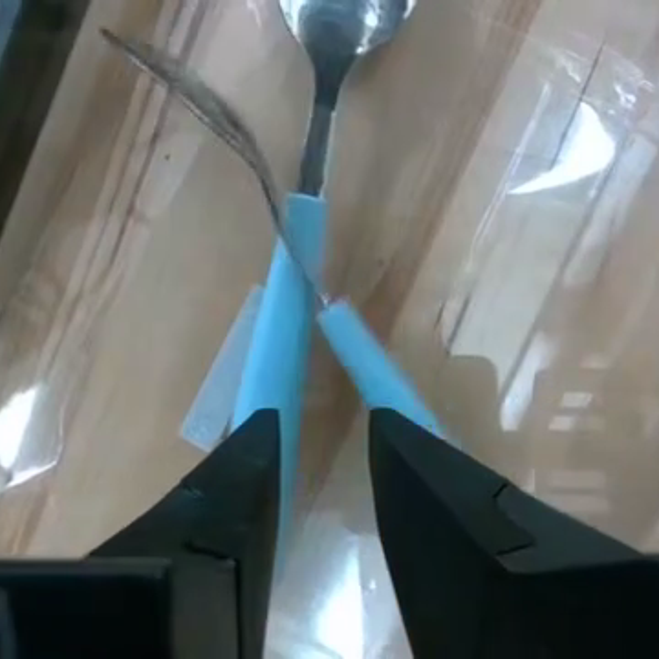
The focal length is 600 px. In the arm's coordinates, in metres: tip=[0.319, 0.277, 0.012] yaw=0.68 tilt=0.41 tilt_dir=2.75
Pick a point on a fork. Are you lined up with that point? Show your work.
Fork: pixel (367, 359)
Spot straight below the gripper: (332, 432)
Gap right in the image ≈ 0.006 m
Gap up in the image ≈ 0.014 m
Image right, in the arm's axes = (cos(yaw), sin(yaw)) = (cos(0.68), sin(0.68)) = (0.778, 0.629)
Image up, in the arm's axes = (-sin(yaw), cos(yaw)) = (-0.629, 0.778)
Move = gap right × image right + gap up × image up = 0.006 × (0.778, 0.629) + 0.014 × (-0.629, 0.778) = (-0.004, 0.015) m
Goal = tip + move = (0.319, 0.277) + (-0.004, 0.015) = (0.315, 0.292) m
Distance to move = √((-0.004)² + 0.015²) = 0.016 m
Lined up (within 0.02 m)? 0.016 < 0.02, so yes
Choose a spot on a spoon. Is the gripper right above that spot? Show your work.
Spoon: pixel (299, 266)
Spot straight below the gripper: (332, 432)
Gap right in the image ≈ -0.005 m
Gap up in the image ≈ 0.031 m
Image right, in the arm's axes = (cos(yaw), sin(yaw)) = (cos(0.68), sin(0.68)) = (0.778, 0.629)
Image up, in the arm's axes = (-sin(yaw), cos(yaw)) = (-0.629, 0.778)
Move = gap right × image right + gap up × image up = -0.005 × (0.778, 0.629) + 0.031 × (-0.629, 0.778) = (-0.023, 0.021) m
Goal = tip + move = (0.319, 0.277) + (-0.023, 0.021) = (0.296, 0.298) m
Distance to move = √((-0.023)² + 0.021²) = 0.031 m
Lined up (within 0.02 m)? 0.031 ≥ 0.02, so no
